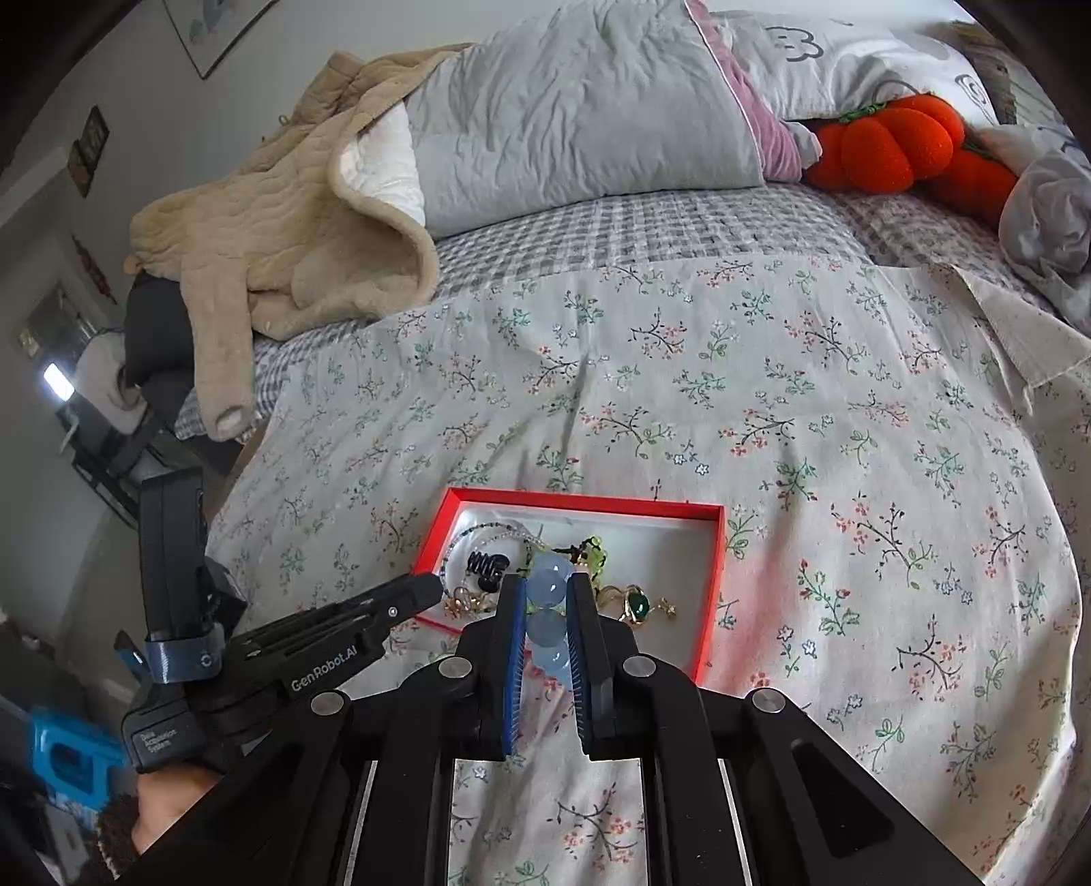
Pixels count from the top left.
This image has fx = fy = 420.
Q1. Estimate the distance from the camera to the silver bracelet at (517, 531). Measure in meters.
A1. 0.27

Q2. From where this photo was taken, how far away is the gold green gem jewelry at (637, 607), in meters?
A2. 0.20

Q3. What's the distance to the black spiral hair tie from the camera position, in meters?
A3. 0.25

